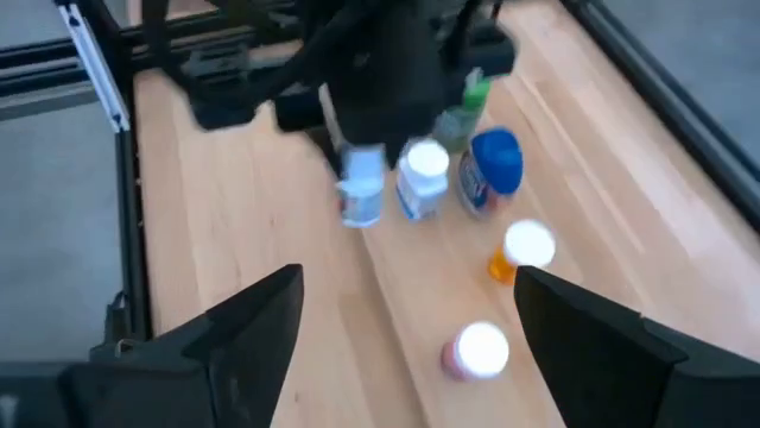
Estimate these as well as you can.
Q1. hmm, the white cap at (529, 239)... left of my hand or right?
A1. right

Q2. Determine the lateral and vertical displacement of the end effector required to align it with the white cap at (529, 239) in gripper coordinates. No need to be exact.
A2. right by 13 centimetres, down by 9 centimetres

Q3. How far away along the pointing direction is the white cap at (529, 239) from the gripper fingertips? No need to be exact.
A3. approximately 22 centimetres

